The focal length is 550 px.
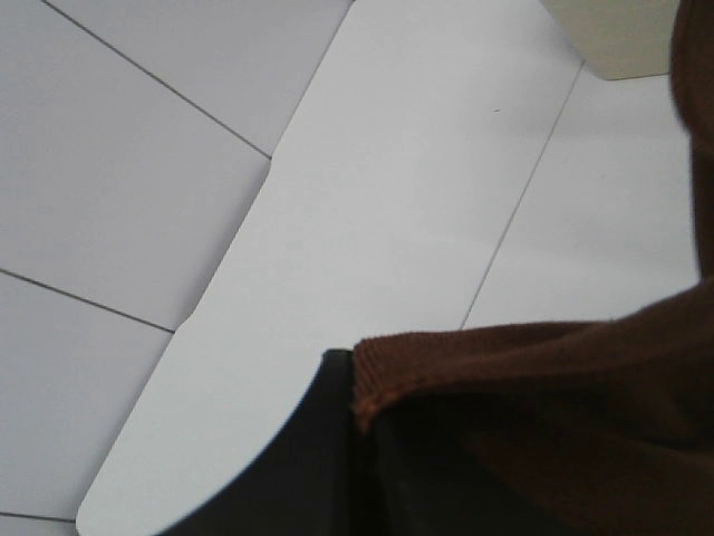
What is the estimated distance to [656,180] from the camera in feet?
1.91

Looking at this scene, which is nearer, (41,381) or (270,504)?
(270,504)

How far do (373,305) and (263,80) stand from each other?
1.830 feet

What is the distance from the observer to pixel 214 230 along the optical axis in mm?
1107

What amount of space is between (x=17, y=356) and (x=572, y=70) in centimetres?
96.9

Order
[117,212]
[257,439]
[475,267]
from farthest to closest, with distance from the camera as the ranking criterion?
[117,212] > [257,439] > [475,267]

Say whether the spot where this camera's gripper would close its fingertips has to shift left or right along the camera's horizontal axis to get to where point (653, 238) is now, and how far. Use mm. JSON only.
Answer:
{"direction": "right", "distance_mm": 299}

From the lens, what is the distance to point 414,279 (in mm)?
742

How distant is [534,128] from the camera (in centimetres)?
71.7

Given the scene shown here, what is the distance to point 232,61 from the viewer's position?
104.0 cm

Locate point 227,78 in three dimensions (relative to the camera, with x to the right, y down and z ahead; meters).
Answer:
(-0.240, -0.310, 1.040)

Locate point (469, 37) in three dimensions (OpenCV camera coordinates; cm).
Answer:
(18.2, -32.9, 88.3)

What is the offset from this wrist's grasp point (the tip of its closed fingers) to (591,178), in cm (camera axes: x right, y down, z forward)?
(27.0, -10.7, 51.1)

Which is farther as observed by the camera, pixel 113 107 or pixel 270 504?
pixel 113 107

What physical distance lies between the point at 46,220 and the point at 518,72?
76.3cm

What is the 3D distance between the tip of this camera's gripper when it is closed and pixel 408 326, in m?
0.60

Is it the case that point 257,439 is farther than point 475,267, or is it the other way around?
point 257,439

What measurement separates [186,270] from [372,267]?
457mm

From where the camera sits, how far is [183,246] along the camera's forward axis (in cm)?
107.4

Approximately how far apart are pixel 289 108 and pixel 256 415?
62.3cm

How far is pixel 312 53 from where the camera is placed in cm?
115.2

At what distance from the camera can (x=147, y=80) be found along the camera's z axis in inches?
37.12

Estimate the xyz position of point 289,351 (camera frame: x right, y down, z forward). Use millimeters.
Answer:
(-101, 166, 850)

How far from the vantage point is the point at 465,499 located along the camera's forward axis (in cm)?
6.6

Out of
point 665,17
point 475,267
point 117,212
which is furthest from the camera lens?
point 117,212

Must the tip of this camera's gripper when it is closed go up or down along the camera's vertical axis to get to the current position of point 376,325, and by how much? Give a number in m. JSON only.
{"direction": "down", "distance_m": 0.080}

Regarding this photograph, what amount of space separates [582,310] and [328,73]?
75.8 centimetres
